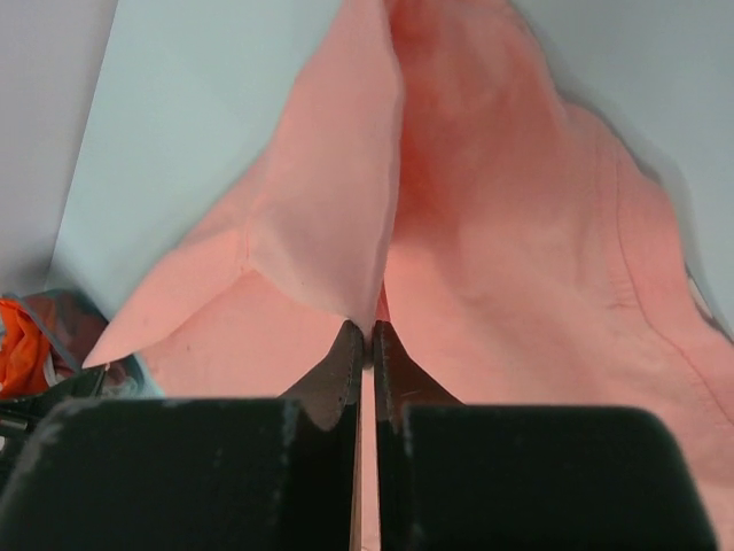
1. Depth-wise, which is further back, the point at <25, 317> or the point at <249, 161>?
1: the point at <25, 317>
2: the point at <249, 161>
1
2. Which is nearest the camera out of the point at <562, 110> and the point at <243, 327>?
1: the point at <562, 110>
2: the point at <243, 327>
1
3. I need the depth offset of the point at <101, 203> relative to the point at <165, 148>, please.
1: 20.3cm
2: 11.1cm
2
